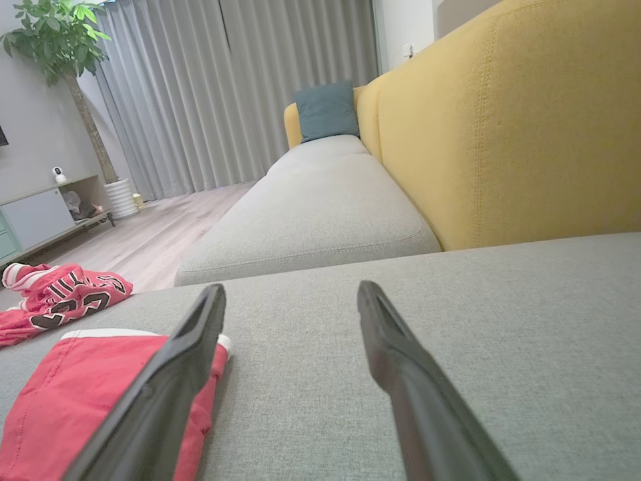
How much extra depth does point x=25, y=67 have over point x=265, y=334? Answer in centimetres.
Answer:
229.5 cm.
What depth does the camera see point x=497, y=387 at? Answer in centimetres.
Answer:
22.3 cm.
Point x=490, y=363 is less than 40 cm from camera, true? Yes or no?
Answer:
Yes.
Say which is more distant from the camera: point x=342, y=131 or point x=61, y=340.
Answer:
Point x=342, y=131.
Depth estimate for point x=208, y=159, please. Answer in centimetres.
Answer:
377.6 cm.
